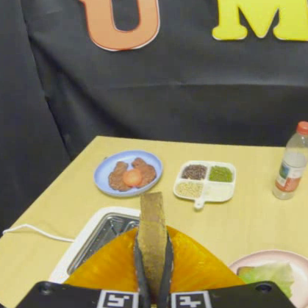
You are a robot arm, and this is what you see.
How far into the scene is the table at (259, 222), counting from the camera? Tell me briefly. About 49.9 centimetres from the camera.
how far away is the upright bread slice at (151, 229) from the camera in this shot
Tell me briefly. Somewhere near 12.9 centimetres.
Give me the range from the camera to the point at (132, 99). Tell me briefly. About 89.7 centimetres from the camera.
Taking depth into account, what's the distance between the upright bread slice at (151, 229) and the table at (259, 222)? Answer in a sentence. It's about 46.7 centimetres.
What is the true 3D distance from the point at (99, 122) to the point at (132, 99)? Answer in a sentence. I get 20.9 centimetres.
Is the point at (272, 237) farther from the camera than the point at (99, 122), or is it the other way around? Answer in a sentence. The point at (99, 122) sits farther back.
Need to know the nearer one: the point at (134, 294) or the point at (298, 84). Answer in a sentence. The point at (134, 294) is nearer the lens.
